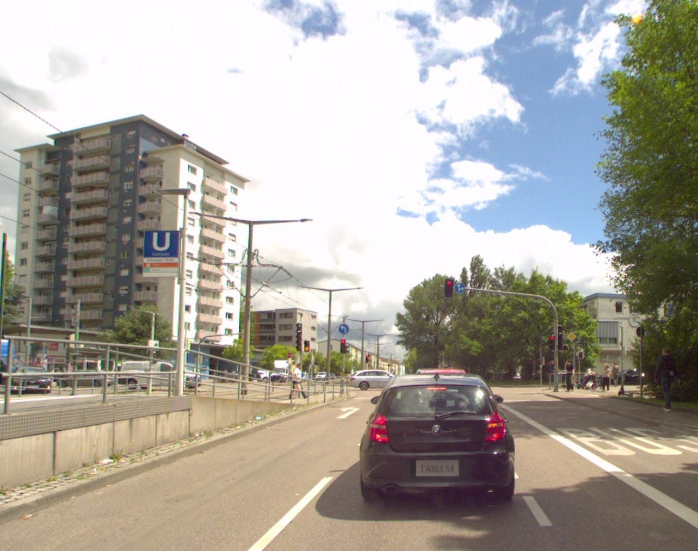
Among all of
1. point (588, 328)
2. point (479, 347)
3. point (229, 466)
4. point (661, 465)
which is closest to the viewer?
point (661, 465)

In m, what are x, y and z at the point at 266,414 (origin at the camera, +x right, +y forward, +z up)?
(-2.22, 15.01, -3.87)

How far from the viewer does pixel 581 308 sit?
57.7m

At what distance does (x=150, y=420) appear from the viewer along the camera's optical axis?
9.33 meters

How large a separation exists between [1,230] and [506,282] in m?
66.2

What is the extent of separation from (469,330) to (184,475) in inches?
2542

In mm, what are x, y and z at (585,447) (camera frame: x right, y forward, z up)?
(4240, 8597, -2999)

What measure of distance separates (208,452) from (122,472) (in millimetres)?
2288

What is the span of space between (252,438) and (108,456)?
3499 mm

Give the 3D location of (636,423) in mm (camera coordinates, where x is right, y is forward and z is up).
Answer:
(7293, 12020, -3630)

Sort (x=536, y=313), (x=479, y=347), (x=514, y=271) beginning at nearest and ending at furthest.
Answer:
(x=536, y=313)
(x=479, y=347)
(x=514, y=271)

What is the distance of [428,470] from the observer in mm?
4975

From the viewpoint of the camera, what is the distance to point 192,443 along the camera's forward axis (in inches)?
388

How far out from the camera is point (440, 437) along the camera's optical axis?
16.8 ft

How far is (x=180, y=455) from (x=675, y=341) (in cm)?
1806

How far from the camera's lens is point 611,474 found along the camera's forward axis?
6.32 metres

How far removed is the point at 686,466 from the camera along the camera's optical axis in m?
6.64

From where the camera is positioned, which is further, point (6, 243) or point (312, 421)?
point (312, 421)

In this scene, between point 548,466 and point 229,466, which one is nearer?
point 548,466

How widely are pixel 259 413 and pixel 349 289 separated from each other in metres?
40.4

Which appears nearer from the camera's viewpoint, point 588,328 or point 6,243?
point 6,243

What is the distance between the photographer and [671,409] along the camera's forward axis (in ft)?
46.3

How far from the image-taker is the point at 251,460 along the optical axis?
8.62m
